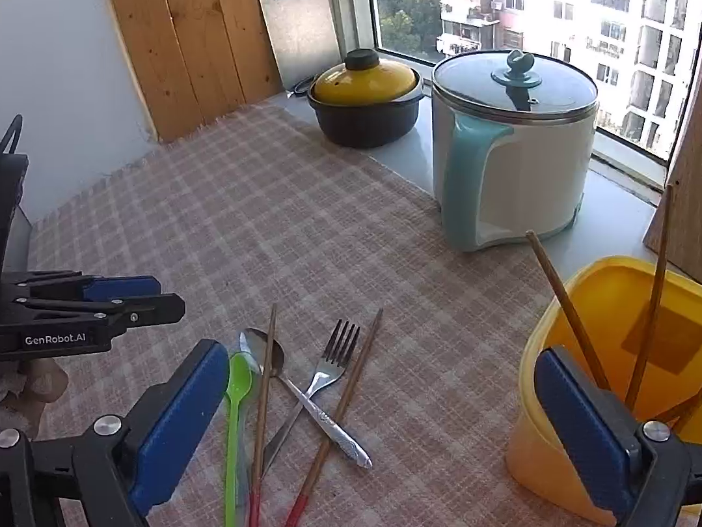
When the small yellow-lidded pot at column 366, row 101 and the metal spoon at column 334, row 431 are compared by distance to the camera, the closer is the metal spoon.
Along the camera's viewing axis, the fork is 32.1 centimeters out.
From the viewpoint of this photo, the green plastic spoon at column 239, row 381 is 30.3 centimeters away.
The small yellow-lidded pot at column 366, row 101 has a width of 15.5 centimeters.
